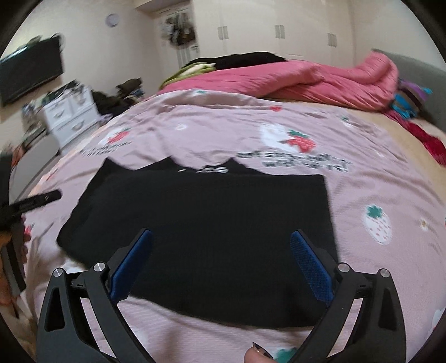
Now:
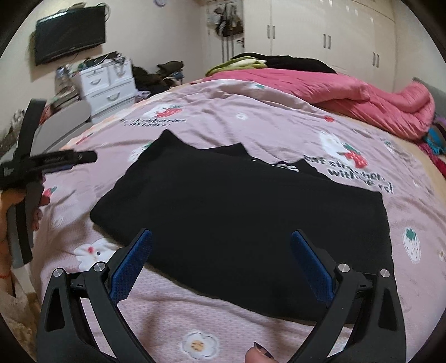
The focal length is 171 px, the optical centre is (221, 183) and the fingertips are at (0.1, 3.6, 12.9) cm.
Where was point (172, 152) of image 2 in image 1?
[113, 177]
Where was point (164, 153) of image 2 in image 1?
[106, 179]
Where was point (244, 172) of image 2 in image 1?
[169, 184]
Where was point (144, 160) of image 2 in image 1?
[91, 189]
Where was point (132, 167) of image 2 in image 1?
[82, 197]
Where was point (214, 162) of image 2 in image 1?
[146, 179]
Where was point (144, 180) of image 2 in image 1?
[89, 208]
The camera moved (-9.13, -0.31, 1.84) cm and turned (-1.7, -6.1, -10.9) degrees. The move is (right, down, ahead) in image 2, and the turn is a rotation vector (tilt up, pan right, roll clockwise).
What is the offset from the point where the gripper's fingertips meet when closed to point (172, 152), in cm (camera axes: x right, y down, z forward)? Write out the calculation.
In image 1: (113, 177)
Lens distortion: too large to triangulate
Estimated depth ≈ 28.6 cm
Right of the camera ≈ -8.6 cm
Down from the camera ≈ -5.4 cm
From the fingertips = (right, down, depth) - fingertips = (-8.6, -5.4, 28.6) - (0.1, 3.6, 12.9) = (-8.7, -9.0, 15.7) cm
Would the fingertips close on that exact spot? no
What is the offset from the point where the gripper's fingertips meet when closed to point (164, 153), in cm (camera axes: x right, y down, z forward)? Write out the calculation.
In image 1: (106, 179)
Lens distortion: too large to triangulate
Estimated depth ≈ 28.6 cm
Right of the camera ≈ -10.1 cm
Down from the camera ≈ -5.2 cm
From the fingertips = (right, down, depth) - fingertips = (-10.1, -5.2, 28.6) - (0.1, 3.6, 12.9) = (-10.2, -8.8, 15.7) cm
Would the fingertips close on that exact spot? no
